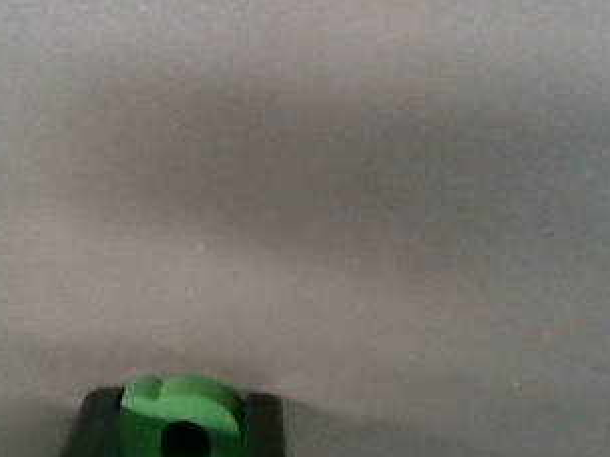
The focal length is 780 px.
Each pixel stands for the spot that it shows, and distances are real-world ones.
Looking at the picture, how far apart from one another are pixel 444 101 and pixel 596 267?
0.044m

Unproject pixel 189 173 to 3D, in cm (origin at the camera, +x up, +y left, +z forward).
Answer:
(1.1, 2.2, 14.5)

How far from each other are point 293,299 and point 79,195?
0.046 meters

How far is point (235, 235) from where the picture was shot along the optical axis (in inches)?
5.88

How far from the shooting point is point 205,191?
14.6cm

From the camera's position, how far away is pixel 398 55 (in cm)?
14.0

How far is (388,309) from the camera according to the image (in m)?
0.155

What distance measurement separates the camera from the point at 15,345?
0.506 ft

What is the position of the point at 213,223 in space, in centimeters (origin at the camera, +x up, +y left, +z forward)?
(0.1, 1.8, 14.8)

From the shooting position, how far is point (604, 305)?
15.7 cm

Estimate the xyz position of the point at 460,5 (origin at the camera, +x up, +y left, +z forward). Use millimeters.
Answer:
(40, -28, 138)

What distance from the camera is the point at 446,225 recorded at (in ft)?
0.494

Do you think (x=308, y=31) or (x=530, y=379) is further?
(x=530, y=379)

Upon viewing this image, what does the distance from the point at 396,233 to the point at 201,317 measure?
0.136ft

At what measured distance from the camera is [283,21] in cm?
13.8

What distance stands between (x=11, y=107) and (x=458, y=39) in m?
0.083

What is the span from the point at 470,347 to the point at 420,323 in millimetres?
11

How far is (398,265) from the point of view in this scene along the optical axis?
0.500ft

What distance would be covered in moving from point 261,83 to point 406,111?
0.027 metres
